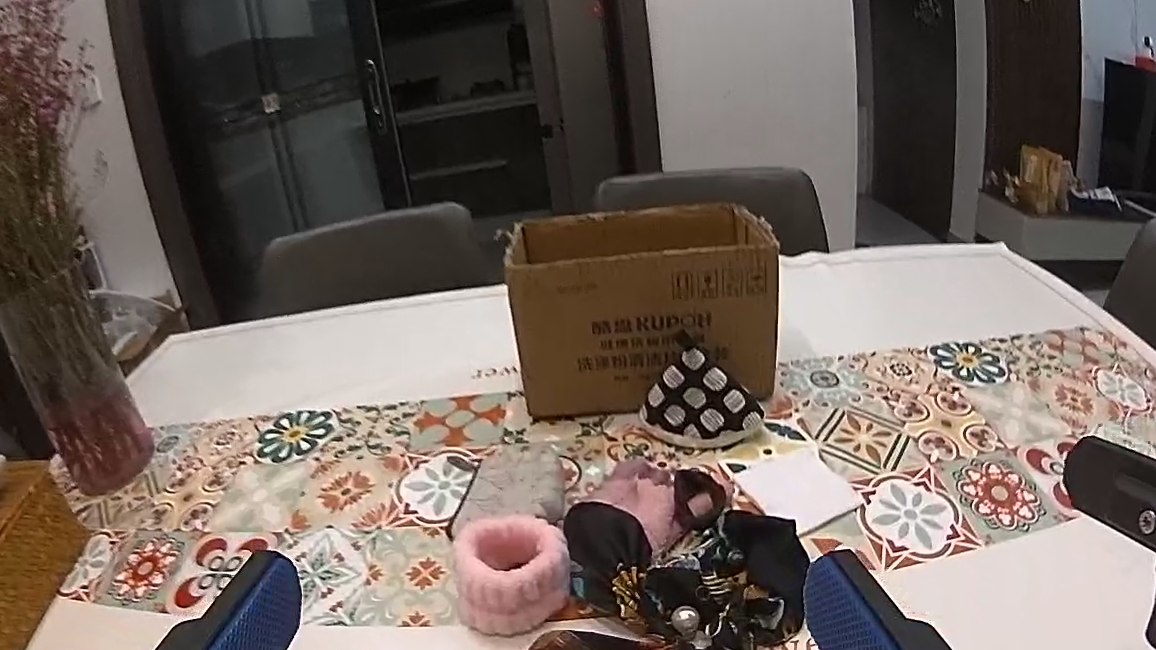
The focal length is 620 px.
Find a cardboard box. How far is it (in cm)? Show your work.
Pixel: (600, 289)
Edge pixels: (513, 321), (777, 298)
Size in the image = sqrt((777 - 513)^2 + (321 - 298)^2) = 265 px
Physical size: about 22.5 cm
Distance from the camera = focal length * physical size / size in the image = 620 * 22.5 / 265 = 52.6 cm
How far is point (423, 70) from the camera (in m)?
3.355
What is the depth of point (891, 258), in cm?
81.2
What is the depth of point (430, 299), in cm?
87.5
